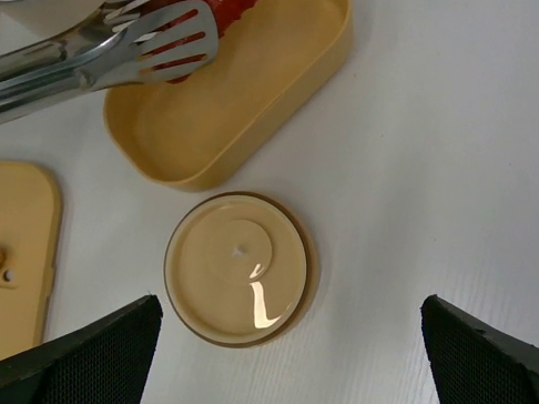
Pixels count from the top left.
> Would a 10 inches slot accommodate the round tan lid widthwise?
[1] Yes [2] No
1
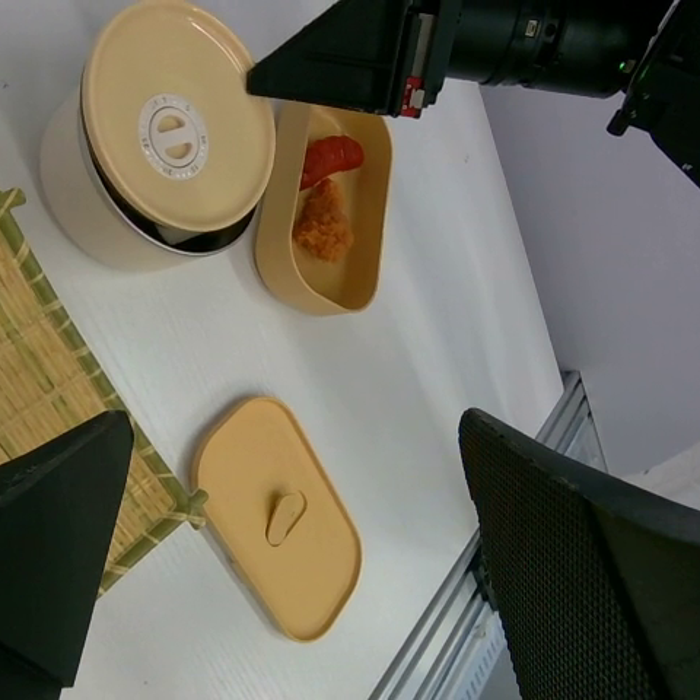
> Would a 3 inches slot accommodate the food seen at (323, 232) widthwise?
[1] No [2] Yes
2
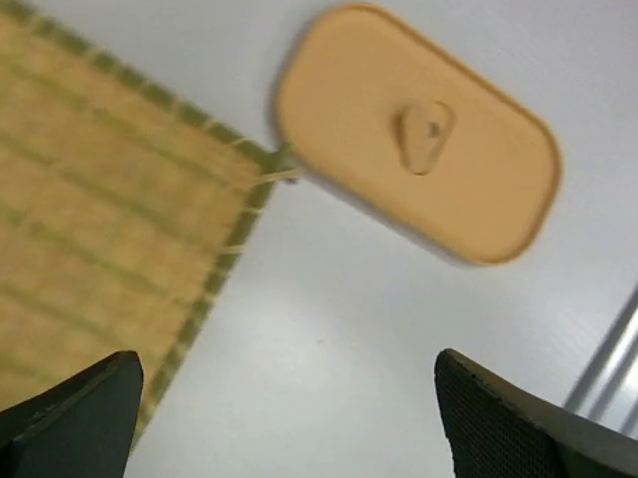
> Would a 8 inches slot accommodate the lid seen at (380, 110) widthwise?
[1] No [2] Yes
2
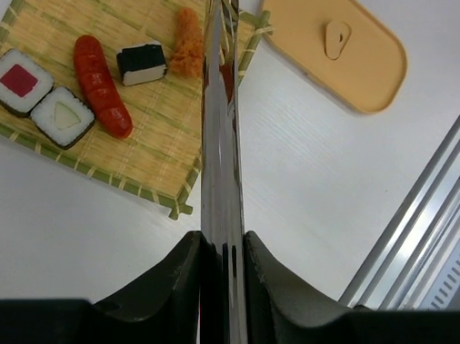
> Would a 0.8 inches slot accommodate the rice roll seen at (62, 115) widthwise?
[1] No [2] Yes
1
